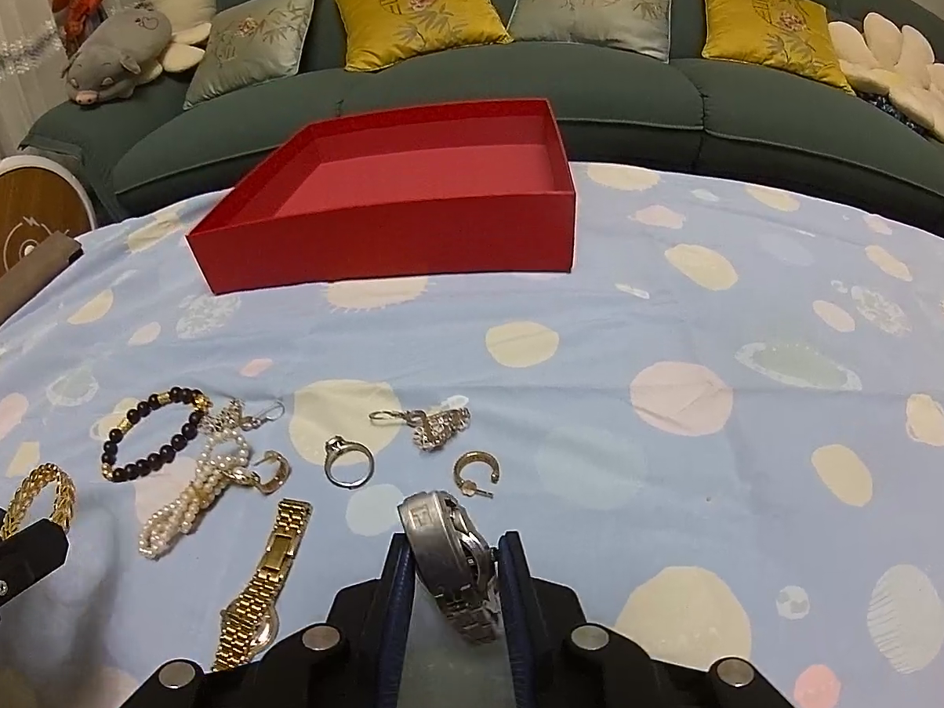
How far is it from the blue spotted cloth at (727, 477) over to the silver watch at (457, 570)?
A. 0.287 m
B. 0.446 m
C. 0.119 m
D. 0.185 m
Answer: C. 0.119 m
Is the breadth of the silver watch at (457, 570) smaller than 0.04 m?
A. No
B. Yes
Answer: B. Yes
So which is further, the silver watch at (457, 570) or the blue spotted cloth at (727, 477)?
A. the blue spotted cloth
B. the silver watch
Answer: A. the blue spotted cloth
